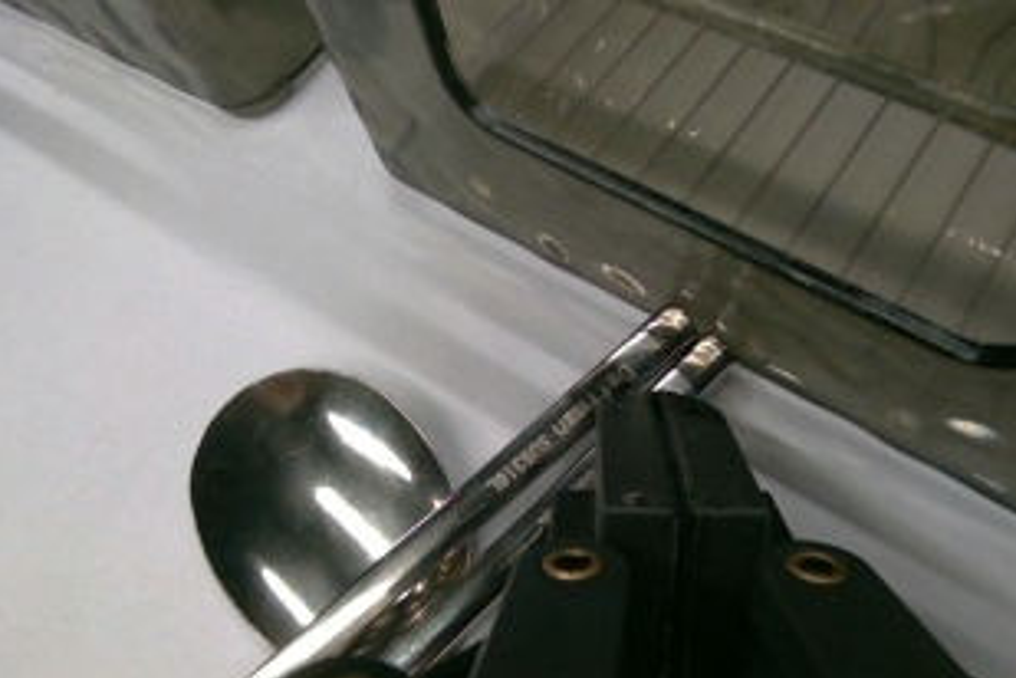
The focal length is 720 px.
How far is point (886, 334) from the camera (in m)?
0.086
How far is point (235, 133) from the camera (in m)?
0.155
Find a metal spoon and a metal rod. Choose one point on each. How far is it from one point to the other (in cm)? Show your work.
Metal spoon: pixel (317, 478), depth ≈ 10.2 cm
Metal rod: pixel (636, 363), depth ≈ 9.8 cm
Gap in the image plane ≈ 4.8 cm
Depth gap = 10.2 - 9.8 = 0.4 cm
Distance = √(gap in the image plane² + depth gap²) = √(4.8² + 0.4²) = 4.8 cm
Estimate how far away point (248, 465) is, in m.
0.102
